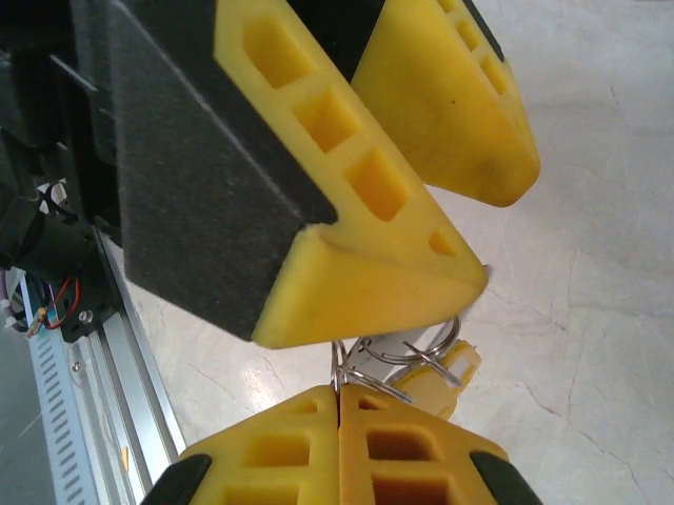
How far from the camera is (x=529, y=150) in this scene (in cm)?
10.1

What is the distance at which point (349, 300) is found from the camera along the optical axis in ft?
0.202

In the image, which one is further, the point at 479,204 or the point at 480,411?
the point at 479,204

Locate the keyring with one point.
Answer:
[404,351]

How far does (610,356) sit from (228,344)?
0.934ft

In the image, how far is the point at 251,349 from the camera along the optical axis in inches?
13.74

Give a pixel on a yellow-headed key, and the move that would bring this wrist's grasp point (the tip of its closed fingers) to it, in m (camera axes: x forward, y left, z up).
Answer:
(451, 381), offset (0.029, -0.034, -0.002)

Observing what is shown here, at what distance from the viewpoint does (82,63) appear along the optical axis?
61 mm

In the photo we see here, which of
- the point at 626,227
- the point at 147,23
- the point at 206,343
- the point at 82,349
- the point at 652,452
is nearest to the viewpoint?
the point at 147,23

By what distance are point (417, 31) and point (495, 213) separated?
0.819 ft

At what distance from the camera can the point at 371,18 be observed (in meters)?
0.103

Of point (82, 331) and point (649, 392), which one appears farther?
point (82, 331)

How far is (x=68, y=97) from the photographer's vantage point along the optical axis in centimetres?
6.9

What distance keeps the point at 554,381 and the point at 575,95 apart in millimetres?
235

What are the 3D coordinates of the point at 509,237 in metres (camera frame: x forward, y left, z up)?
(0.312, -0.134, 0.013)

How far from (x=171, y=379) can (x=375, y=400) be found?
13.07 inches

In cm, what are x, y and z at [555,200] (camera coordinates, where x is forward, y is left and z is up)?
(31.1, -16.9, 4.1)

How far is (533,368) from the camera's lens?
27.1cm

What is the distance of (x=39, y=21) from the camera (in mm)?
68
